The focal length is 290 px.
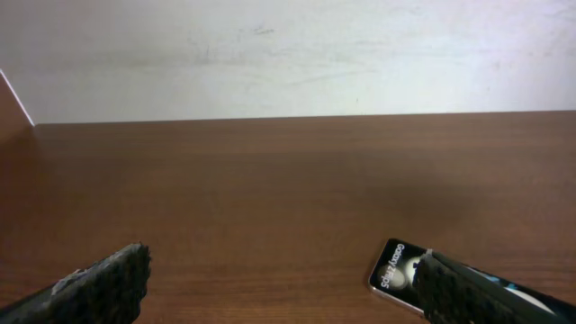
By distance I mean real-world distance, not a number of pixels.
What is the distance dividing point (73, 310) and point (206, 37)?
1.786ft

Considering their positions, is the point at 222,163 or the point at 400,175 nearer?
the point at 400,175

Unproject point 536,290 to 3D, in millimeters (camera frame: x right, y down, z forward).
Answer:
(226, 116, 263)

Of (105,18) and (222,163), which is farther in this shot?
(105,18)

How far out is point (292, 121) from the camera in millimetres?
593

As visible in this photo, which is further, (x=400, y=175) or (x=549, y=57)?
(x=549, y=57)

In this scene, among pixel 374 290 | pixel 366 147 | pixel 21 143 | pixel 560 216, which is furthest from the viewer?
pixel 21 143

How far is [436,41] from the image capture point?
53.6 centimetres

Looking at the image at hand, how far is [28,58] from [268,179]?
1.745 ft

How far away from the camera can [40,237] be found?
1.108 feet

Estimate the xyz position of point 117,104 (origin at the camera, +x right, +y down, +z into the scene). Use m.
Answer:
(-0.353, -0.119, 0.598)

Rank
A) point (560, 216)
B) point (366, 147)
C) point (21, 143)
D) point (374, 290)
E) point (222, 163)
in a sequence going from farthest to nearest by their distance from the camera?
point (21, 143), point (366, 147), point (222, 163), point (560, 216), point (374, 290)

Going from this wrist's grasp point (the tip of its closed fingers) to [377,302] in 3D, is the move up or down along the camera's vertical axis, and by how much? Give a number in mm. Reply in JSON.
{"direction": "down", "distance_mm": 91}

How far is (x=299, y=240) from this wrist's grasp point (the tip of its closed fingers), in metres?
0.233

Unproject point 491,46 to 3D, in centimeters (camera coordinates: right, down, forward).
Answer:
(38.0, -21.7, 54.0)

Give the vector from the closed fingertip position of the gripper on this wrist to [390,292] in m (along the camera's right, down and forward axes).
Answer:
(0.092, 0.082, 0.165)

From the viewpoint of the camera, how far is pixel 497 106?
1.971 feet

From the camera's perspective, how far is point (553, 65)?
558mm

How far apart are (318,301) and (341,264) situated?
49 millimetres

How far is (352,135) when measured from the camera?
1.752 ft

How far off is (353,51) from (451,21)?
0.587ft

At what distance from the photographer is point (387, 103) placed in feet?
1.961

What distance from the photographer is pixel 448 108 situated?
0.603m

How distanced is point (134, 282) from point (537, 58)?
73.6 centimetres

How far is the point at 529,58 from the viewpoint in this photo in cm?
55.2

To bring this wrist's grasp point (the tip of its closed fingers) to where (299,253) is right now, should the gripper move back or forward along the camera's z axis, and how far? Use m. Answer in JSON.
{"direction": "forward", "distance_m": 0.212}

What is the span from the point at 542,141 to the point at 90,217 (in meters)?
0.706
